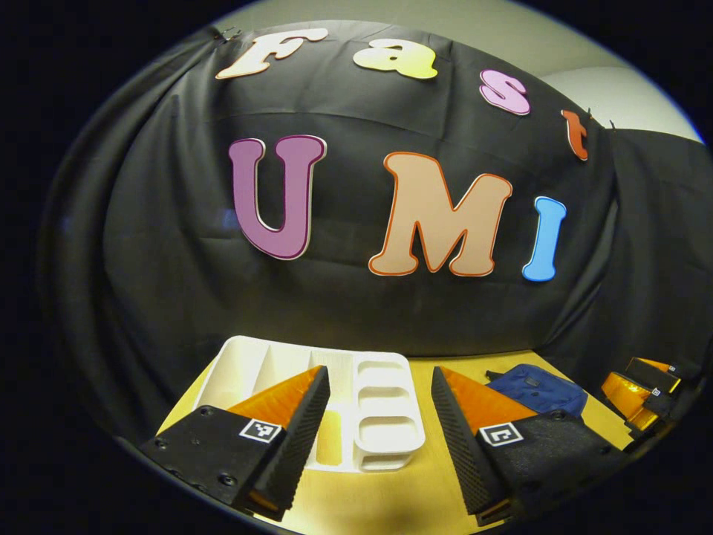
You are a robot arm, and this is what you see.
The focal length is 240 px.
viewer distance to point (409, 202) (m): 0.45
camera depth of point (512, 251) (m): 0.50
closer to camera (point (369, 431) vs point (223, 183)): point (369, 431)
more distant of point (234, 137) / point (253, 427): point (234, 137)
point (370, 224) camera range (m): 0.47
